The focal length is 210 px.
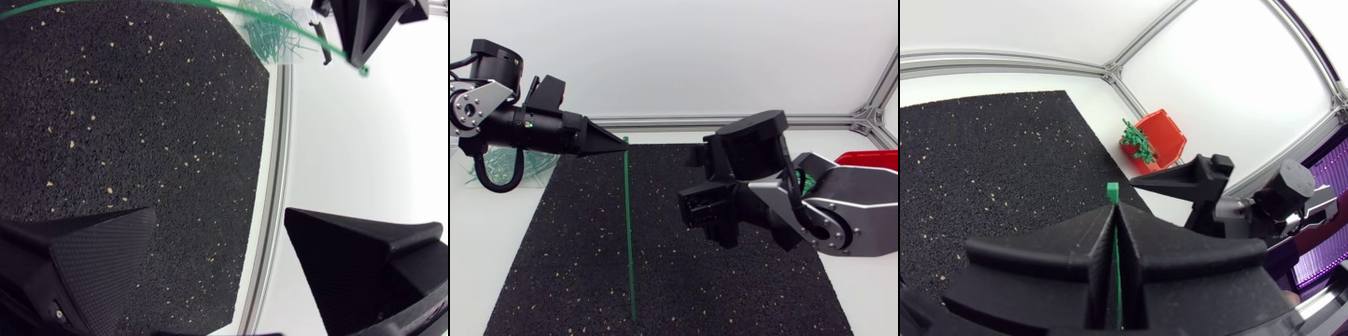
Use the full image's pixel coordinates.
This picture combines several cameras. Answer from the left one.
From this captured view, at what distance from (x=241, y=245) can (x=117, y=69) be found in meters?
0.359

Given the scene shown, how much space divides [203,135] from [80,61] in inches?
7.59

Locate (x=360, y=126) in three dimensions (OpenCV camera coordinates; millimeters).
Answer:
(344, -101, 451)

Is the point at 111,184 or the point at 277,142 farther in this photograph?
the point at 277,142

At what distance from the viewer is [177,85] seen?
0.253 m

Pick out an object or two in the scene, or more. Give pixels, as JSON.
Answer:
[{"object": "tie", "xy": [259, 14]}]

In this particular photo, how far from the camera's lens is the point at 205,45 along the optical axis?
11.47 inches

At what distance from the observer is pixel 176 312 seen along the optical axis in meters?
0.256

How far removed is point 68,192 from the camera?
0.493 feet

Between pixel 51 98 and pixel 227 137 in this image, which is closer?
pixel 51 98

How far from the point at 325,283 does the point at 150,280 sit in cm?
22.6

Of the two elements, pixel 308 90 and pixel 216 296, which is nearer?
pixel 216 296

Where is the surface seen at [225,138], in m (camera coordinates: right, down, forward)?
(0.002, -0.048, 0.343)

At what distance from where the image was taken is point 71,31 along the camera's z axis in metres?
0.130

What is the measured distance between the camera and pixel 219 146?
12.98 inches

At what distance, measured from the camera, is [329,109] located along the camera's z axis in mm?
508

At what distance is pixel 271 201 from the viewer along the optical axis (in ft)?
1.650

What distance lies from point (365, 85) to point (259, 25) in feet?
1.091
